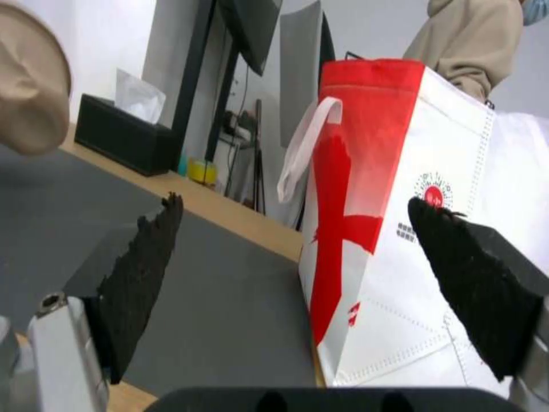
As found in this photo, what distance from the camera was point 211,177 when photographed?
4.205 feet

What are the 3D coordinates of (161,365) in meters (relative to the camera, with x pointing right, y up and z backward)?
(-0.112, -0.120, -0.272)

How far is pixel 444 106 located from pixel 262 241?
432mm

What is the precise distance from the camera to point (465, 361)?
12.22 inches

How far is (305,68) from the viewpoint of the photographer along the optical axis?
1738 mm

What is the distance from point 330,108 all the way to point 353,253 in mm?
141

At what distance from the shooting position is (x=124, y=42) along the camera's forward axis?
0.825 m

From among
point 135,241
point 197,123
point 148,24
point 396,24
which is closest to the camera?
point 135,241

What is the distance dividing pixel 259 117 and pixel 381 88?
2.707 meters

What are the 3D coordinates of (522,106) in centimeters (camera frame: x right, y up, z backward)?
(244.6, 72.3, -270.8)

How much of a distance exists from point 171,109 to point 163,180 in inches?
14.97

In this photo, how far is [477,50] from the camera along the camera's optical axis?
84.1 centimetres

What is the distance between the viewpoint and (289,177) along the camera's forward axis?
0.389 m

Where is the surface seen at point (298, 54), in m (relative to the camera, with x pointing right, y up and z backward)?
(0.154, 0.720, -1.773)

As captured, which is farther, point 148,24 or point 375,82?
point 148,24

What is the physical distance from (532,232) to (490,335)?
283 mm

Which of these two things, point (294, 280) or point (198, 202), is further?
point (198, 202)

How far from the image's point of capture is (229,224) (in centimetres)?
64.4

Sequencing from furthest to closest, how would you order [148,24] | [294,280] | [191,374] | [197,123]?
[197,123] > [148,24] > [294,280] > [191,374]

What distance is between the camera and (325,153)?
1.194 ft

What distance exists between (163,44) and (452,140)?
0.897m

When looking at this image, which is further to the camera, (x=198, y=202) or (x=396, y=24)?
(x=396, y=24)

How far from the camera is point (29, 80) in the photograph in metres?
0.355
